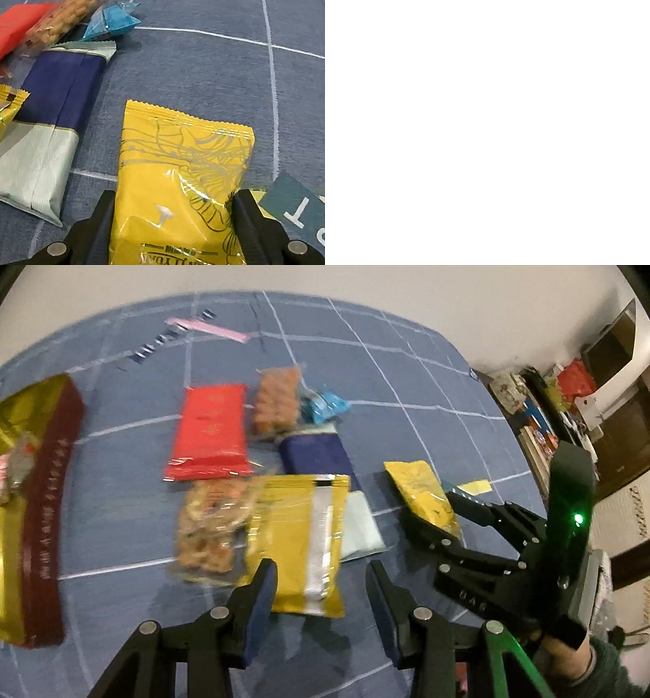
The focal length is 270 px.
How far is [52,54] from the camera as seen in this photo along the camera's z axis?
0.572ft

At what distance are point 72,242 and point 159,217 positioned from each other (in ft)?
0.13

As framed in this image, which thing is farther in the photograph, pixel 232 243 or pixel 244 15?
pixel 244 15

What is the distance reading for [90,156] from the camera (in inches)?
6.01

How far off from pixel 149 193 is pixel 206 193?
0.03m

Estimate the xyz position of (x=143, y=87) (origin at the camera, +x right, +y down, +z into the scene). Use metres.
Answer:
(-0.013, -0.030, 0.176)

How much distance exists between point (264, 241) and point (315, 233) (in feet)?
0.23

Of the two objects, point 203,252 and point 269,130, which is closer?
point 203,252

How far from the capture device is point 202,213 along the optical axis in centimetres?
10.9

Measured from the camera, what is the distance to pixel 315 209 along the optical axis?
0.430 feet

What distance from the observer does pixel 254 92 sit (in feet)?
0.56

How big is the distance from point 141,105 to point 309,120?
11.1 centimetres

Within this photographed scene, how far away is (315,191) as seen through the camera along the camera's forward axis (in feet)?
0.45

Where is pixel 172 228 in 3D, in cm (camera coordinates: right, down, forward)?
(0.4, 3.9, 10.5)

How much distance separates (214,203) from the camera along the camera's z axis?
112 millimetres

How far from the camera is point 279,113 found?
6.42 inches

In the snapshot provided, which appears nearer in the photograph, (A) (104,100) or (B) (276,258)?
(B) (276,258)

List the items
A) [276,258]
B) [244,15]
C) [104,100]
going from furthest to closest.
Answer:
1. [244,15]
2. [104,100]
3. [276,258]

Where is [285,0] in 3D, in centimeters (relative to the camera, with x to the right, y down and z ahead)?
(12.4, -13.5, 22.8)

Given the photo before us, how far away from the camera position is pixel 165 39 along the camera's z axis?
0.20m

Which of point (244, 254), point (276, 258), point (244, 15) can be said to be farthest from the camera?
point (244, 15)

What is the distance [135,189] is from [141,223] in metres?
0.01
